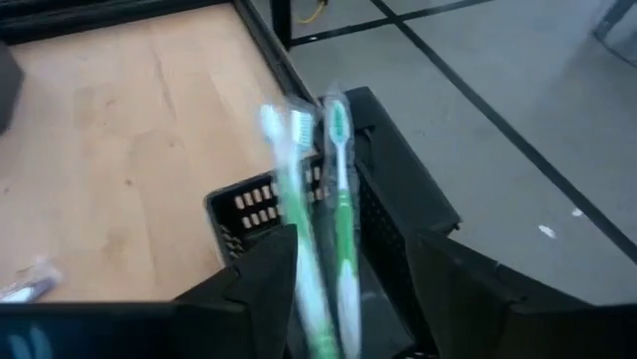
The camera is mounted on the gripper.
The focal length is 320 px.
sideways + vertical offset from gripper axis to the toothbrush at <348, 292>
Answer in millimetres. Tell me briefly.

Shift 8 millimeters to the right and 82 millimeters down.

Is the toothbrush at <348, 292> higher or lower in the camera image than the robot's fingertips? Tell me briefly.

In the camera image, the toothbrush at <348, 292> appears lower than the robot's fingertips.

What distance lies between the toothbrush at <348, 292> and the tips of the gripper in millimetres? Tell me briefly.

approx 109 millimeters

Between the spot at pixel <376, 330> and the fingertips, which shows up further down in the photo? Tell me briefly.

The spot at pixel <376, 330> is further down in the photo.

